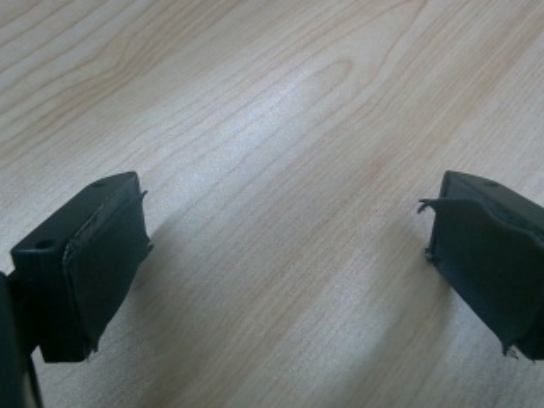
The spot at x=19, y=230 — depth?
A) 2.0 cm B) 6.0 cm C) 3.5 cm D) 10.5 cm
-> D
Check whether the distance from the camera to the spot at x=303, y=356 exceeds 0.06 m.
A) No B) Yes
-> B
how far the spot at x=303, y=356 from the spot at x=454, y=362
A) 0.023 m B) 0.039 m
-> B
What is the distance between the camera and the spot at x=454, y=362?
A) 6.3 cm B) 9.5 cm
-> B
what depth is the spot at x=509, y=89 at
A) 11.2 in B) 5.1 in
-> B
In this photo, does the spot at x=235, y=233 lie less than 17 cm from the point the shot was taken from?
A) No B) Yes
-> B
